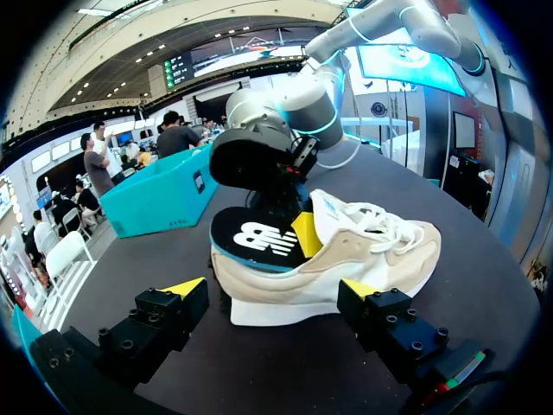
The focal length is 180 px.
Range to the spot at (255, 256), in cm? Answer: 12.9 cm
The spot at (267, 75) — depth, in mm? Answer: 5611 mm
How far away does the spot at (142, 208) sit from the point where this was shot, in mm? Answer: 361 mm
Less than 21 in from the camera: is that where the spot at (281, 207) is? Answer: yes
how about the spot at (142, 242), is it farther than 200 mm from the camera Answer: yes
